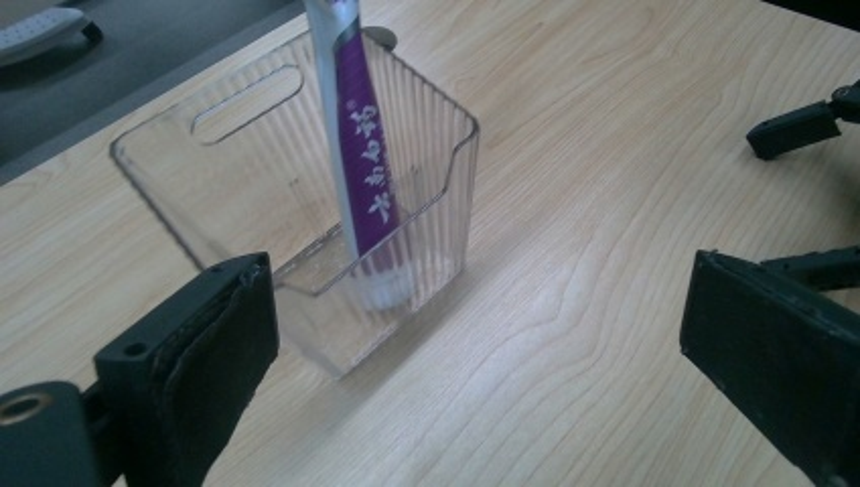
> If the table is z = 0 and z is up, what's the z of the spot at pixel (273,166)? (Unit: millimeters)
It's 64 mm up.
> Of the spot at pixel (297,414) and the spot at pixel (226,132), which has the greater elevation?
The spot at pixel (226,132) is higher.
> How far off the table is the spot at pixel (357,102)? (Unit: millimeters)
Its height is 107 mm.
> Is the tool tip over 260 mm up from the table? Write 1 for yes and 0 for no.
0
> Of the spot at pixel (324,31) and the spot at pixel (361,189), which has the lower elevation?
It's the spot at pixel (361,189).
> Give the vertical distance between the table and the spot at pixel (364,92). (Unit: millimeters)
Its height is 109 mm.
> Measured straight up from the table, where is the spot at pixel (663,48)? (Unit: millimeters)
It's 0 mm up.
